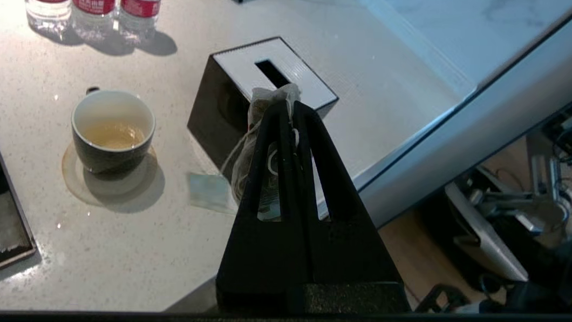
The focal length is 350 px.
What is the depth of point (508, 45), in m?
0.826
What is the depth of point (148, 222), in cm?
44.9
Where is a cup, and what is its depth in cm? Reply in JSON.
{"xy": [107, 105], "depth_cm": 43.3}
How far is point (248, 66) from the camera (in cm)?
45.2
